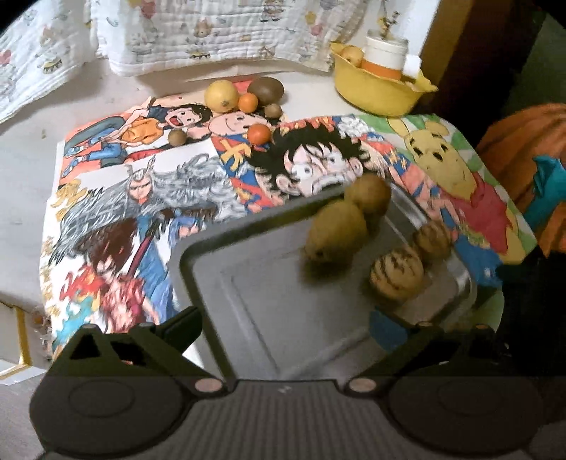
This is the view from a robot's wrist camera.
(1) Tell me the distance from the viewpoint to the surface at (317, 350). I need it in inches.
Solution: 8.6 in
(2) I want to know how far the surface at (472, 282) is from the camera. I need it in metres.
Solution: 0.256 m
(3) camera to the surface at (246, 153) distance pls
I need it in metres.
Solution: 0.339 m
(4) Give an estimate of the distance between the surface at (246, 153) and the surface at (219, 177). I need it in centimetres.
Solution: 5.8 cm
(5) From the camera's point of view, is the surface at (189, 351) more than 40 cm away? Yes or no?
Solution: No
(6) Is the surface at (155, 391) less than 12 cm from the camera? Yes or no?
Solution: Yes
